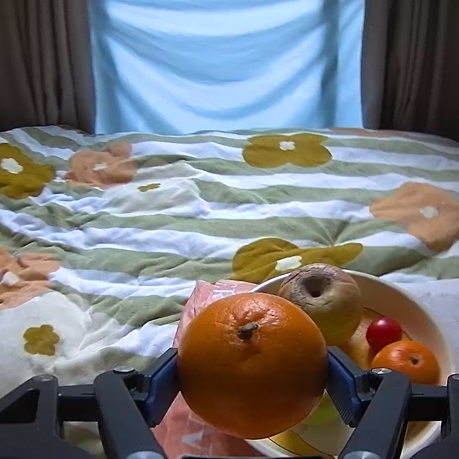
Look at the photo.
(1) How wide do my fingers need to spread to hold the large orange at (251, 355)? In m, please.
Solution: 0.053
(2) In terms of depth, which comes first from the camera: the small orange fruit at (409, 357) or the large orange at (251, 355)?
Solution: large orange
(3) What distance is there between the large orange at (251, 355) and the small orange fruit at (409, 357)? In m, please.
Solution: 0.178
